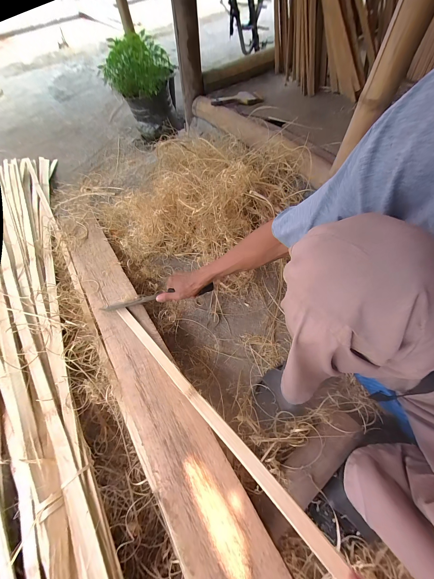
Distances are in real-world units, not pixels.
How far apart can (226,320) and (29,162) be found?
1.28 metres

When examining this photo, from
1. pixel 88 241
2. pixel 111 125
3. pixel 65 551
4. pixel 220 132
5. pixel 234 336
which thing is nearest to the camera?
pixel 65 551

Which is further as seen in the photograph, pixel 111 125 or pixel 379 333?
pixel 111 125

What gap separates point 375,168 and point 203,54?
7.396 feet

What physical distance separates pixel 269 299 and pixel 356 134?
1.547 ft

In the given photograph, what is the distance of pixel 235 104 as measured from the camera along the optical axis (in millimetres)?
873

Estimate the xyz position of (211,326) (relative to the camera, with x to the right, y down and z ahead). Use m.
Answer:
(-0.017, 0.108, 0.630)

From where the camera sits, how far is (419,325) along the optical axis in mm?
138

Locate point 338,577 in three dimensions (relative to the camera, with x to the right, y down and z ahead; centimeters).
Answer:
(16.6, 39.5, 29.3)

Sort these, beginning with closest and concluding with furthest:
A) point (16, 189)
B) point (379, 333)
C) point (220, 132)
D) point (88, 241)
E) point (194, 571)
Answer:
point (379, 333)
point (194, 571)
point (88, 241)
point (220, 132)
point (16, 189)

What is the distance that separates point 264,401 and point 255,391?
1.13 inches

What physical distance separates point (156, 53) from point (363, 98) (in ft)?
3.15

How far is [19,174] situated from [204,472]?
1.43 metres

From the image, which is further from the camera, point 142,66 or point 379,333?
point 142,66

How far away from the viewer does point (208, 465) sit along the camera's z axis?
1.285 feet

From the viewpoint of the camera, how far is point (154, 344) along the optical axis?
52.0 cm

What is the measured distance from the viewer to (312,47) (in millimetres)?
908

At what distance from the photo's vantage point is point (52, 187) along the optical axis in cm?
102.4

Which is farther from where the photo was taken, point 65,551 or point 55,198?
point 55,198

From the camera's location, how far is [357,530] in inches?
15.19

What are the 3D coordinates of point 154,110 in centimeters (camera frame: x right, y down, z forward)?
(-29.9, -85.1, 101.4)

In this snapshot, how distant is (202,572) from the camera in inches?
12.56

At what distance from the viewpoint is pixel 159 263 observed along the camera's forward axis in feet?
2.47
